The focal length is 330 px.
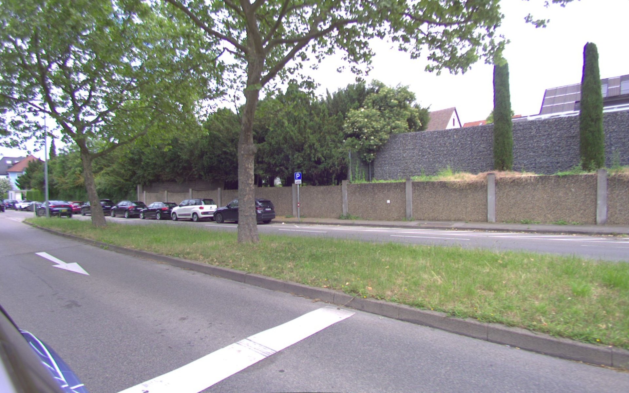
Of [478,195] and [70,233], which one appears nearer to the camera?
[70,233]

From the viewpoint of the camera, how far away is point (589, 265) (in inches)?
226

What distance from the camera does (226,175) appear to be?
88.0 ft

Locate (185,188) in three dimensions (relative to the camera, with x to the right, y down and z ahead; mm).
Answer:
(-11664, -596, 30707)

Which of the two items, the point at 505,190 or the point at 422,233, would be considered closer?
the point at 422,233

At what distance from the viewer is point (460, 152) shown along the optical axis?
753 inches

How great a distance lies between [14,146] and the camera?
55.6ft

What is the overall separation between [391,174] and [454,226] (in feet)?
23.3

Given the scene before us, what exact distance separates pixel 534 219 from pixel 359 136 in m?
11.4

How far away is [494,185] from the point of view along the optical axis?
50.8 feet

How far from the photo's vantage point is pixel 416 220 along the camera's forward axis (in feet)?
58.3

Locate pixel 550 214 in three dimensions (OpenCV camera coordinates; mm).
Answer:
(10573, 799, 14369)

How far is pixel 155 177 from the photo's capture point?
33268 millimetres

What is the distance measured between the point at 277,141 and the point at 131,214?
16.0 metres

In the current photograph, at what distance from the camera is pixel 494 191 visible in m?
15.5

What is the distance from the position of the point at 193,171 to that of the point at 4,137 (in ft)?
41.8

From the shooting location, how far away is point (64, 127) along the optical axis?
14.9 metres

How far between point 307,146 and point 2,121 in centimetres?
1741

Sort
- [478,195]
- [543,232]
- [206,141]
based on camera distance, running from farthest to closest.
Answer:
[206,141] > [478,195] > [543,232]

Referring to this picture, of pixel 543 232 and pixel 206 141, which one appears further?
pixel 206 141

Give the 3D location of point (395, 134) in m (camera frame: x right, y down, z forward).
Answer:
(5.56, -3.84, 21.13)

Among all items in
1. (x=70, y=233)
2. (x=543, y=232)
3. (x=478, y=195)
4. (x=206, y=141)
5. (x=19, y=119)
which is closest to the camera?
(x=543, y=232)

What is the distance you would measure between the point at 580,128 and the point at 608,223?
194 inches
